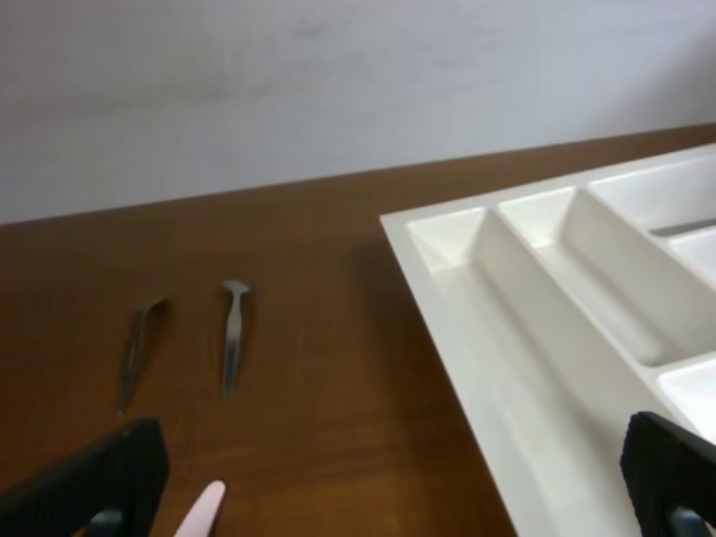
For this image, is point (564,306) less than 500 millimeters away from the camera? yes
Point (178,452) is how far from point (564,306)? Tell me briefly. About 257 millimeters, straight-line.
Estimate the depth separation of point (225,272) relative to point (178,452). Tell me briefly. Point (225,272) is farther by 162 millimeters.
What's the 3D distance point (225,272) to point (366,390)? Tell me briefly. 211 millimeters
For this image, is point (366,390) less than 200 millimeters away from the camera? no
How far away does point (118,451) sit from the point where this was shot? Tell me briefly. The depth is 84 millimeters.
